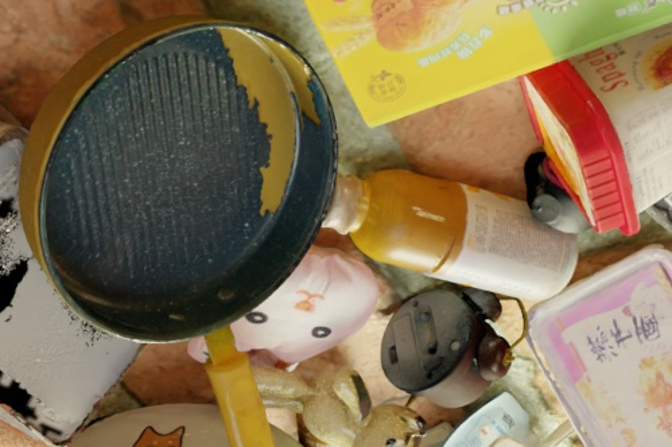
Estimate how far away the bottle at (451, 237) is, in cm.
85.0
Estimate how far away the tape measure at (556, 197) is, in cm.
85.0
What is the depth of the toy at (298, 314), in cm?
90.2
